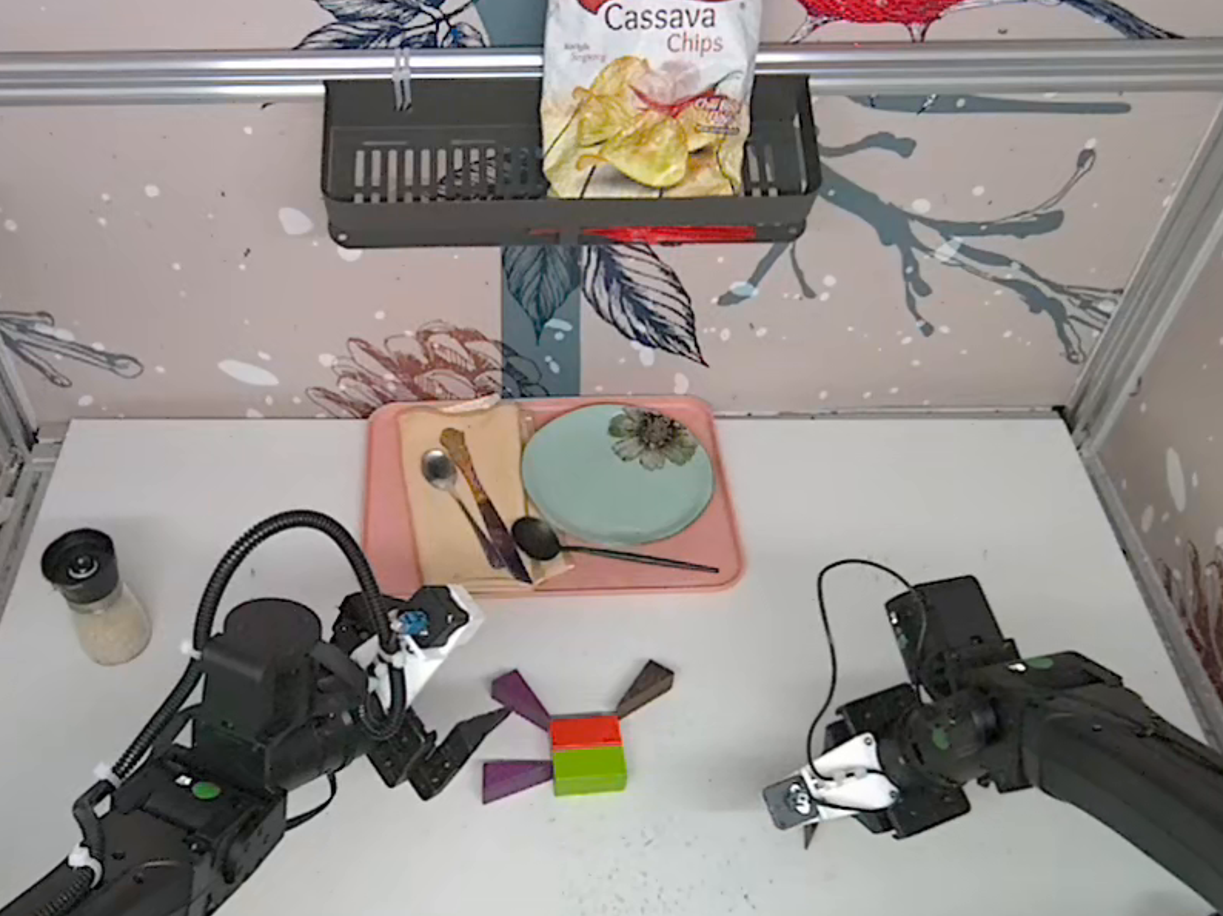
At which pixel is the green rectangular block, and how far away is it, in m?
(575, 765), 0.948 m
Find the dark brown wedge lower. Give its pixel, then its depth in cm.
(653, 679), 99.3 cm
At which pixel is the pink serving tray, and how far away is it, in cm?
(707, 551), 111.9 cm
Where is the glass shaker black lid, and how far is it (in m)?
(83, 565), 0.971 m
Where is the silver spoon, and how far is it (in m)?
(438, 467), 1.168 m
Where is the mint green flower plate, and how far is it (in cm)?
(601, 474), 117.4 cm
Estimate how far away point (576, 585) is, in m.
1.09
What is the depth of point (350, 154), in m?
0.96
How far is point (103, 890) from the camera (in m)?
0.54
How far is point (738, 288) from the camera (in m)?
1.16
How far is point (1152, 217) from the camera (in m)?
1.08
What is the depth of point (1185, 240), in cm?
107.1
